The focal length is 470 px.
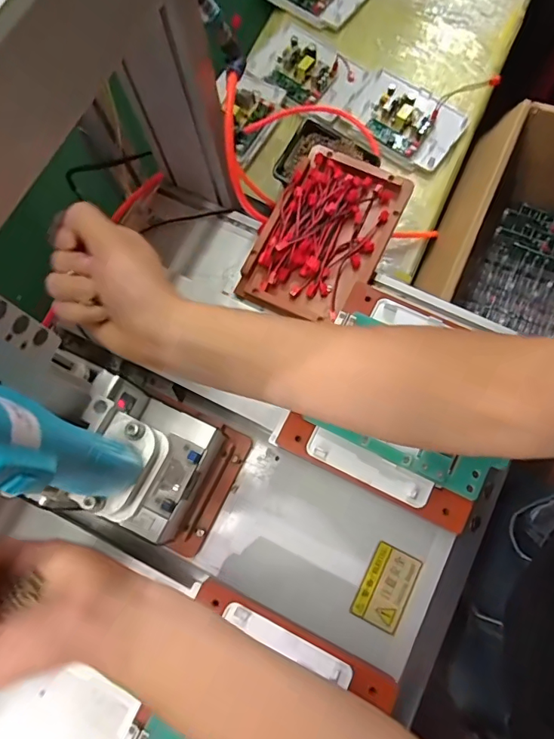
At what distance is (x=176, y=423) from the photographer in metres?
0.469

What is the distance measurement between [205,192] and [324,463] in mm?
390

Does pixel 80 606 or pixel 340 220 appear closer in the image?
pixel 80 606

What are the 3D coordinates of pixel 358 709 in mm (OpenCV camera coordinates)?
(54, 226, 302)

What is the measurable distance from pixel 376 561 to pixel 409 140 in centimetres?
65.2

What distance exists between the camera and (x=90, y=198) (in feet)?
2.214

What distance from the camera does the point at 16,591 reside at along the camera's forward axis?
0.319 m

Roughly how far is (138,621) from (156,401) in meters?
0.223

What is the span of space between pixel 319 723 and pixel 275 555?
0.716ft

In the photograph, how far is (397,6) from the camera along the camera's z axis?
0.871 metres

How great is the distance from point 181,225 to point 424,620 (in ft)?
1.796

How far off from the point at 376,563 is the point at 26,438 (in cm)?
41.5

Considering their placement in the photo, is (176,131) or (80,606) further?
(176,131)

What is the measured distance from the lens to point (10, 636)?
0.306 m

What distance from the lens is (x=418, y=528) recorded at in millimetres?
499

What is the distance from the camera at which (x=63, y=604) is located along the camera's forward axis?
303mm

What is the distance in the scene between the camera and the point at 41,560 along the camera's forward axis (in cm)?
32.9

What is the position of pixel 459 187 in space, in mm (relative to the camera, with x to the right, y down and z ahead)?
(309, -306, 789)

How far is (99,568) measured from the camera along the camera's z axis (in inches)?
12.50

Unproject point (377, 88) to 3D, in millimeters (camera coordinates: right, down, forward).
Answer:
(177, -488, 824)

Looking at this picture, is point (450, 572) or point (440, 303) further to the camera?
point (440, 303)

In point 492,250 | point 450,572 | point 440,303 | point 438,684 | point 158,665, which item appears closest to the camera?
point 158,665

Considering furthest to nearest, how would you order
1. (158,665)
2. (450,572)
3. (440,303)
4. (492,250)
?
(492,250) → (440,303) → (450,572) → (158,665)
